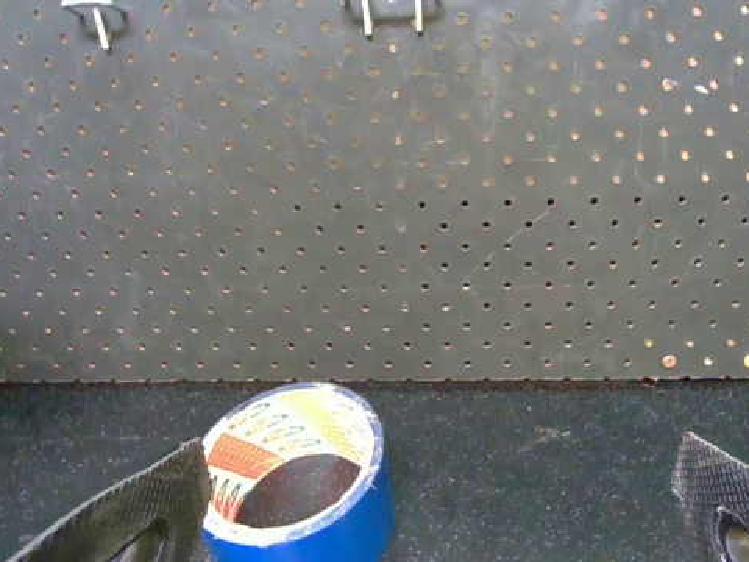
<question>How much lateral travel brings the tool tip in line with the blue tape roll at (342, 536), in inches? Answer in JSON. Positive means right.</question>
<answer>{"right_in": -1.6}</answer>
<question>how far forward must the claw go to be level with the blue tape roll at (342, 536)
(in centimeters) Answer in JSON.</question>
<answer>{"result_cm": 5.9}</answer>
